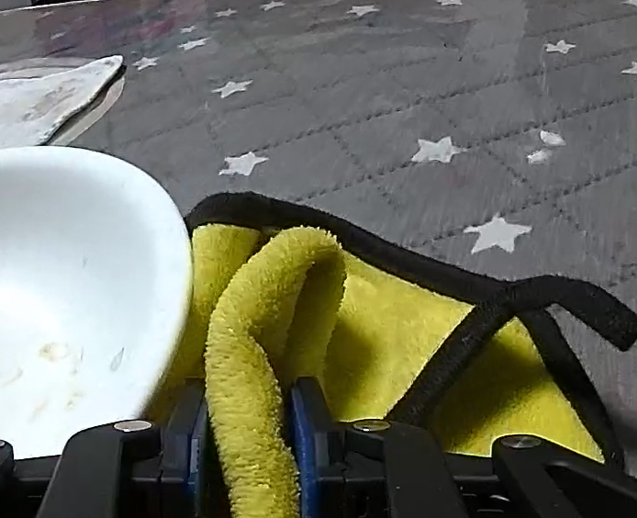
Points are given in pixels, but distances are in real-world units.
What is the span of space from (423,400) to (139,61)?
1.320 feet

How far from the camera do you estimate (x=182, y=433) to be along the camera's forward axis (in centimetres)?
9.9

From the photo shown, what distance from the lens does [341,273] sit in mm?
152

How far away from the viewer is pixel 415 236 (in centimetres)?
24.7

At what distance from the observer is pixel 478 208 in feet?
0.840

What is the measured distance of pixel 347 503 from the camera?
93 millimetres

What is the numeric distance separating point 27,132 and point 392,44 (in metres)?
0.237

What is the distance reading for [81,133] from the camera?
37.8 centimetres

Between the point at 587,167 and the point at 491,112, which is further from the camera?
the point at 491,112

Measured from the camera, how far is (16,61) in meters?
0.553

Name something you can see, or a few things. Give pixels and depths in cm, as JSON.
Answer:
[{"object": "yellow cloth", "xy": [254, 352], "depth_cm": 13.0}]

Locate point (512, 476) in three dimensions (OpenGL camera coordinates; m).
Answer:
(0.025, -0.028, -0.083)

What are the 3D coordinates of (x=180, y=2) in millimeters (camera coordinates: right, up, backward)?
(-130, 246, -617)

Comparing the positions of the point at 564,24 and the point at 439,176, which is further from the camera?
the point at 564,24

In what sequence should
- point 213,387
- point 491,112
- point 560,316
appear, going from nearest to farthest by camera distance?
1. point 213,387
2. point 560,316
3. point 491,112

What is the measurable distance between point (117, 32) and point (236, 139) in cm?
29.5

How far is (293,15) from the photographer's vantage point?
508 mm
